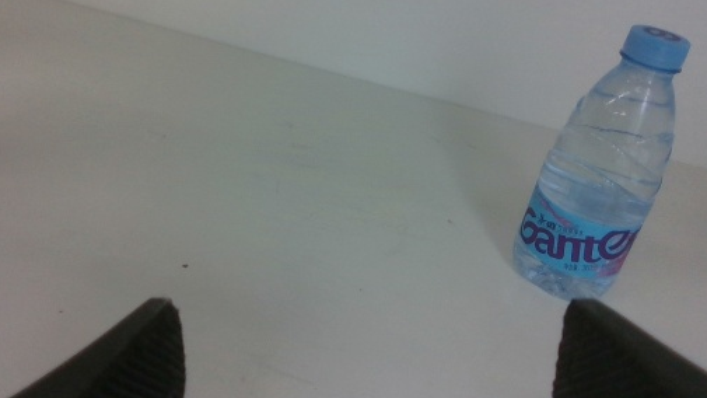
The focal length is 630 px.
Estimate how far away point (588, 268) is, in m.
0.373
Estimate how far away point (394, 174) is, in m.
0.499
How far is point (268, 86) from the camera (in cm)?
60.2
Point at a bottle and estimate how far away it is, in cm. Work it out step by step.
Pixel: (608, 157)
Edges: (552, 293), (661, 30)
Size in pixels = √((661 − 552)² + (293 − 30)²) = 285 px
Actual size ≈ 16.4 cm
Distance from the camera = focal length × actual size ÷ size in pixels = 630 × 16.4 ÷ 285 = 36.3 cm
